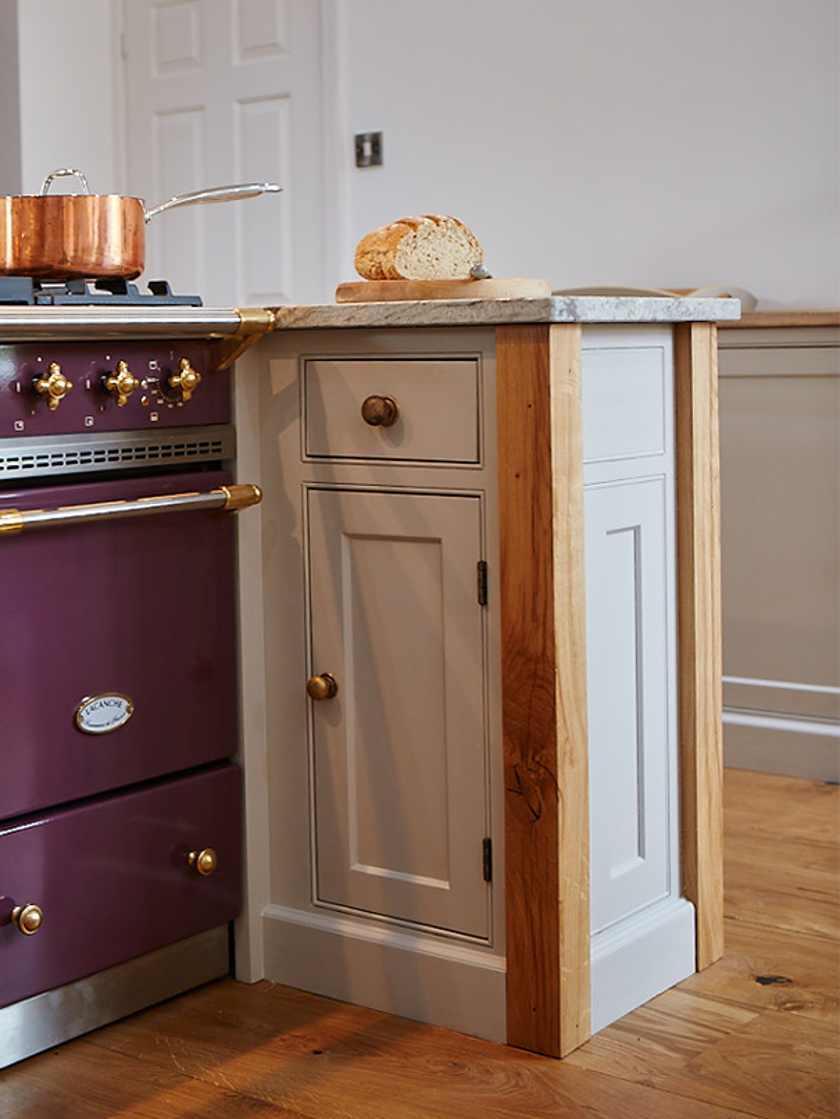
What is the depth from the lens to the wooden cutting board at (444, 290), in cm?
196.5
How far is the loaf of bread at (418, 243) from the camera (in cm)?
204.3
